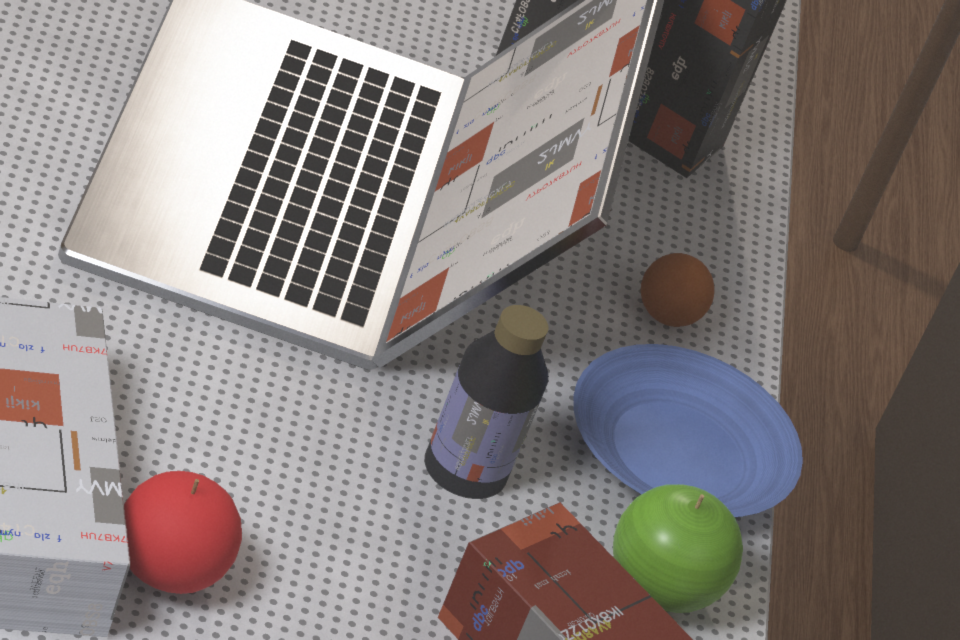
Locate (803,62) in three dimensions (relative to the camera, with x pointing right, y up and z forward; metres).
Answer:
(0.365, 0.291, 4.029)

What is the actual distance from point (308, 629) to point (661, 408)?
33.9 cm

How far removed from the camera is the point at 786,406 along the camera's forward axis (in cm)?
358.1

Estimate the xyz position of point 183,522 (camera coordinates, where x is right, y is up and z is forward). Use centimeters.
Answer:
(-16.9, -11.5, 203.3)

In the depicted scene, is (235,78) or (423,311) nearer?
(423,311)

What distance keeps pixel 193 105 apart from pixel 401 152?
5.68 inches

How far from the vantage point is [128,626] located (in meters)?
2.047

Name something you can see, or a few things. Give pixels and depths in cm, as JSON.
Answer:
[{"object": "bottle", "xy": [490, 406], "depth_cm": 215.5}, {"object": "ball", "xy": [677, 289], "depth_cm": 235.0}]

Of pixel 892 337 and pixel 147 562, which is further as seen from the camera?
pixel 892 337

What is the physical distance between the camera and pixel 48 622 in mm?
2019

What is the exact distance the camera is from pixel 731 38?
2.431m

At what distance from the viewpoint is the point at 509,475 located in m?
2.217

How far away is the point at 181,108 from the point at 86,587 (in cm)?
48.0

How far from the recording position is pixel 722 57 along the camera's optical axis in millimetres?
2443

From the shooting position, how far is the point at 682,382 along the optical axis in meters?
2.326

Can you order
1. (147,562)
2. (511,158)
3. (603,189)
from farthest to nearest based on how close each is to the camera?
(511,158) → (603,189) → (147,562)

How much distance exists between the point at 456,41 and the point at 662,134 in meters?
0.167

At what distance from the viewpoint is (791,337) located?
144.23 inches
